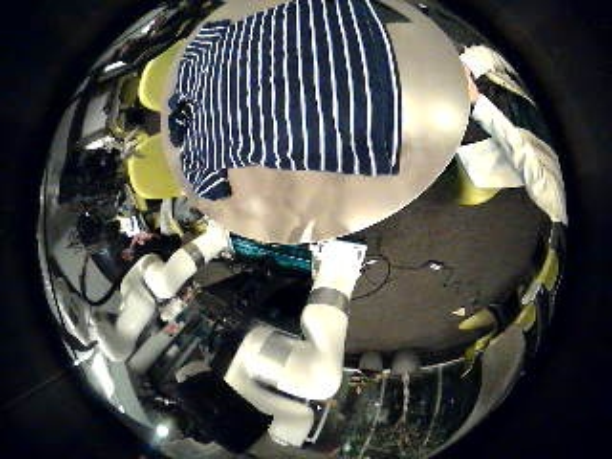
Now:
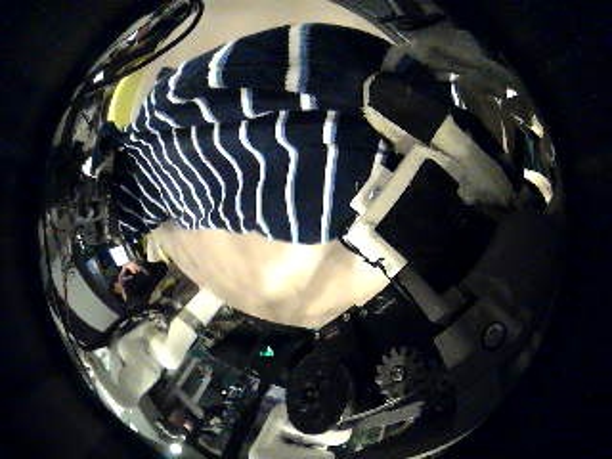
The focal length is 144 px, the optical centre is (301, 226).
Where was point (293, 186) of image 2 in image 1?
[289, 96]
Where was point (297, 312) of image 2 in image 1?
[291, 220]
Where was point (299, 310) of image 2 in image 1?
[292, 217]
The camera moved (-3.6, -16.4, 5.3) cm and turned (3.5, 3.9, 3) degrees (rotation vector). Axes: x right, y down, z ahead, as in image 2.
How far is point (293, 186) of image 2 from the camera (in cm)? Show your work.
Match in image 1: (289, 96)
Lens distortion: too large to triangulate
Estimated depth: about 14.9 cm
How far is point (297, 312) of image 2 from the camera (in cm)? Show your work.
Match in image 1: (291, 220)
Lens distortion: too large to triangulate
Estimated depth: about 26.2 cm
